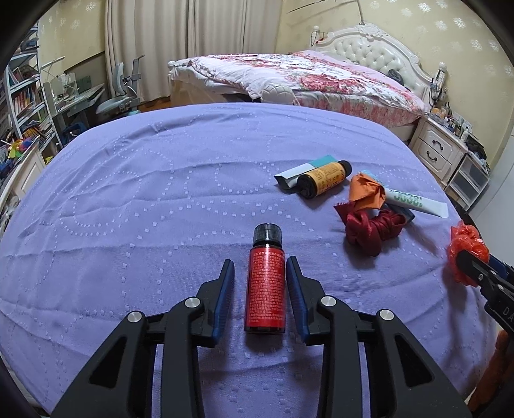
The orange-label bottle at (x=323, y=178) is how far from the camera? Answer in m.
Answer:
0.168
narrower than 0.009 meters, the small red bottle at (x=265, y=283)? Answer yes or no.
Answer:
no
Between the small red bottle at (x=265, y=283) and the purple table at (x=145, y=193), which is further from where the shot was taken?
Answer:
purple table
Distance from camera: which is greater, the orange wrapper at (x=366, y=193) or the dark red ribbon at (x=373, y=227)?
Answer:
orange wrapper
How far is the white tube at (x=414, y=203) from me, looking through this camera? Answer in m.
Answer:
0.148
